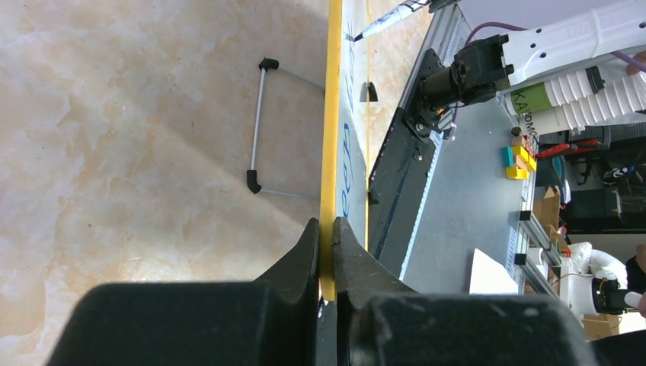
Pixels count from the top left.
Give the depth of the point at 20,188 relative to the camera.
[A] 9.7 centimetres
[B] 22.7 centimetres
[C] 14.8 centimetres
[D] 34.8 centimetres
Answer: B
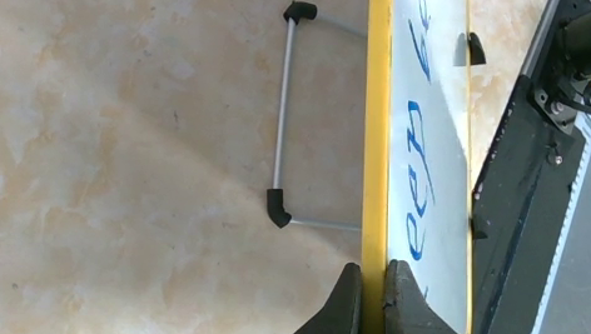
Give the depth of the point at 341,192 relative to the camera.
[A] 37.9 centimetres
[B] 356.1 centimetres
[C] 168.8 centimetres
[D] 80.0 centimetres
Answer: A
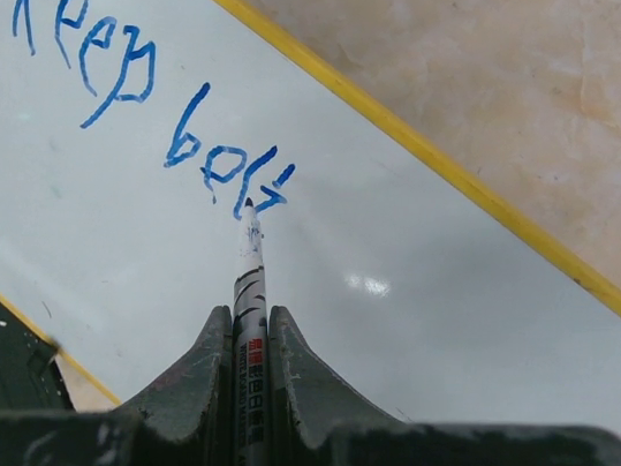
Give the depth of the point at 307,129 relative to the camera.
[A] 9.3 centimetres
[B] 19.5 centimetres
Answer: B
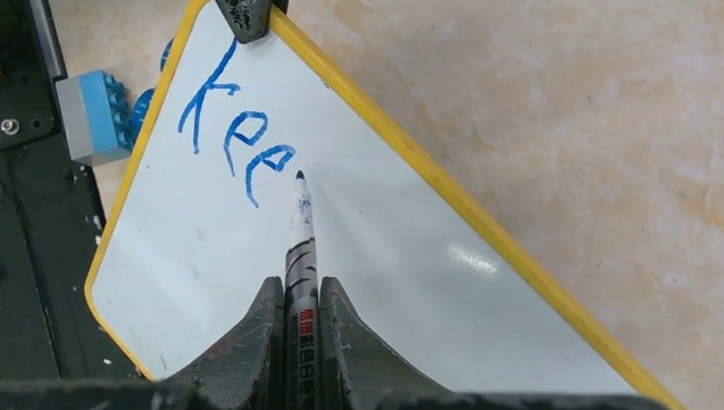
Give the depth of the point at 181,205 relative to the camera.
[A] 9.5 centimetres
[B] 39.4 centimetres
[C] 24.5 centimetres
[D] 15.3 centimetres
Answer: C
